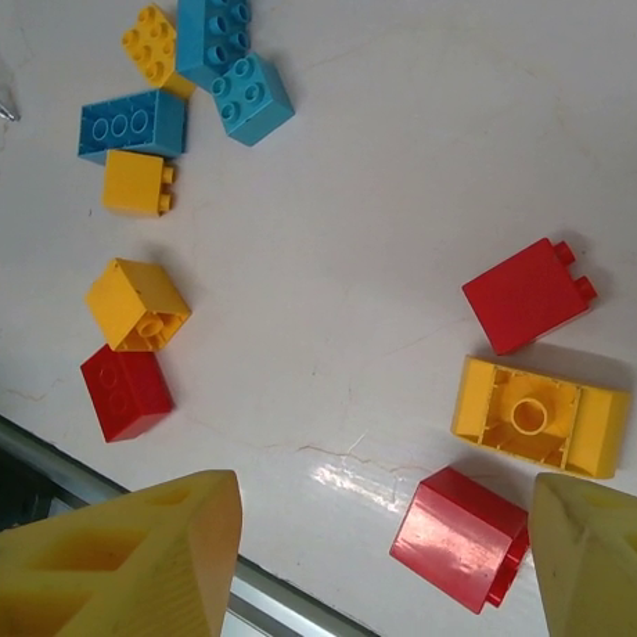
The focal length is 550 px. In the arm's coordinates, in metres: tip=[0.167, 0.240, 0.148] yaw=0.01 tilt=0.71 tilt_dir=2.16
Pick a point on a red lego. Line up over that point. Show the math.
Red lego: at (461, 536)
Spot straight below the gripper: (520, 429)
Error right in the picture ~ -0.019 m
Error up in the picture ~ -0.038 m
Picture right, in the arm's axes = (cos(yaw), sin(yaw)) = (cos(0.01), sin(0.01)) = (1.000, 0.010)
Picture up, in the arm's axes = (-sin(yaw), cos(yaw)) = (-0.010, 1.000)
Move = error right * picture right + error up * picture up = -0.019 * (1.000, 0.010) + (-0.038) * (-0.010, 1.000) = (-0.019, -0.038) m
Target = tip + move = (0.167, 0.240) + (-0.019, -0.038) = (0.148, 0.202) m
Length of the move = sqrt((-0.019)**2 + (-0.038)**2) = 0.042 m
Lined up before moving (within 0.02 m)? 0.042 >= 0.02, so no
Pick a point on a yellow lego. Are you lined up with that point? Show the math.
Yellow lego: at (557, 423)
Spot straight below the gripper: (520, 429)
Error right in the picture ~ 0.012 m
Error up in the picture ~ 0.003 m
Picture right, in the arm's axes = (cos(yaw), sin(yaw)) = (cos(0.01), sin(0.01)) = (1.000, 0.010)
Picture up, in the arm's axes = (-sin(yaw), cos(yaw)) = (-0.010, 1.000)
Move = error right * picture right + error up * picture up = 0.012 * (1.000, 0.010) + 0.003 * (-0.010, 1.000) = (0.012, 0.003) m
Target = tip + move = (0.167, 0.240) + (0.012, 0.003) = (0.179, 0.243) m
Length of the move = sqrt(0.012**2 + 0.003**2) = 0.012 m
Lined up (within 0.02 m)? 0.012 < 0.02, so yes
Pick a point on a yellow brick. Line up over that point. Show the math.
Yellow brick: at (148, 42)
Spot straight below the gripper: (520, 429)
Error right in the picture ~ -0.201 m
Error up in the picture ~ 0.201 m
Picture right, in the arm's axes = (cos(yaw), sin(yaw)) = (cos(0.01), sin(0.01)) = (1.000, 0.010)
Picture up, in the arm's axes = (-sin(yaw), cos(yaw)) = (-0.010, 1.000)
Move = error right * picture right + error up * picture up = -0.201 * (1.000, 0.010) + 0.201 * (-0.010, 1.000) = (-0.203, 0.199) m
Target = tip + move = (0.167, 0.240) + (-0.203, 0.199) = (-0.036, 0.439) m
Length of the move = sqrt((-0.203)**2 + 0.199**2) = 0.284 m
Lined up before moving (within 0.02 m)? 0.284 >= 0.02, so no
